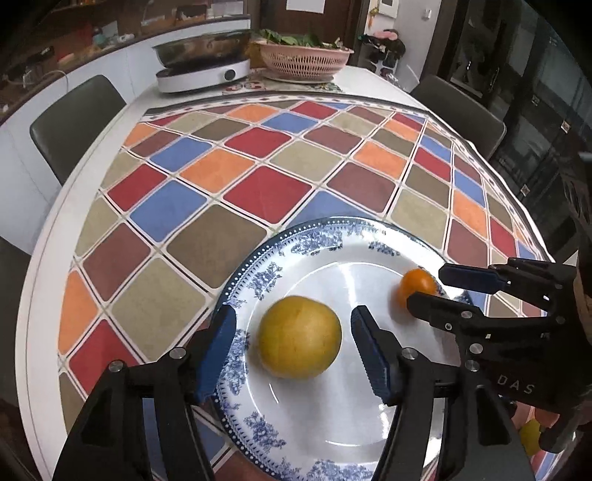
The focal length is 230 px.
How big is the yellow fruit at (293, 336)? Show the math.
True size ≈ 4.5 cm
Endpoints: (257, 333), (341, 342)
Apparent size = √((341 − 257)² + (342 − 333)²) = 84 px
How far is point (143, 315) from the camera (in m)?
0.15
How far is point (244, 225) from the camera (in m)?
0.20
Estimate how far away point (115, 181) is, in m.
0.23
